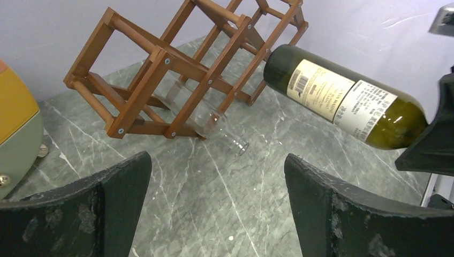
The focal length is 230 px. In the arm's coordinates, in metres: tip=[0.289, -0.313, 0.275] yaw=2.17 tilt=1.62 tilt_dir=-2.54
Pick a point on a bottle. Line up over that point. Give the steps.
Bottle: pixel (376, 112)
Going straight down, the gripper lands: below the picture
Offset right in the picture ≈ 0.183 m
Offset up in the picture ≈ 0.106 m
Picture right, in the arm's axes = (cos(yaw), sin(yaw)) = (cos(2.17), sin(2.17)) = (-0.564, 0.826)
Picture up, in the arm's axes = (-sin(yaw), cos(yaw)) = (-0.826, -0.564)
Move = offset right × picture right + offset up × picture up = 0.183 × (-0.564, 0.826) + 0.106 × (-0.826, -0.564) = (-0.191, 0.091) m
Goal = tip + move = (0.289, -0.313) + (-0.191, 0.091) = (0.098, -0.222) m
Length of the move = √((-0.191)² + 0.091²) = 0.212 m
Lined up before the move (within 0.02 m)? 0.212 ≥ 0.02, so no
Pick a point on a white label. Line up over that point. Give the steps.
White label: pixel (368, 101)
Going straight down, the gripper lands: below the picture
Offset right in the picture ≈ 0.177 m
Offset up in the picture ≈ 0.121 m
Picture right, in the arm's axes = (cos(yaw), sin(yaw)) = (cos(2.17), sin(2.17)) = (-0.564, 0.826)
Picture up, in the arm's axes = (-sin(yaw), cos(yaw)) = (-0.826, -0.564)
Move = offset right × picture right + offset up × picture up = 0.177 × (-0.564, 0.826) + 0.121 × (-0.826, -0.564) = (-0.200, 0.078) m
Goal = tip + move = (0.289, -0.313) + (-0.200, 0.078) = (0.089, -0.235) m
Length of the move = √((-0.200)² + 0.078²) = 0.215 m
Lined up before the move (within 0.02 m)? 0.215 ≥ 0.02, so no
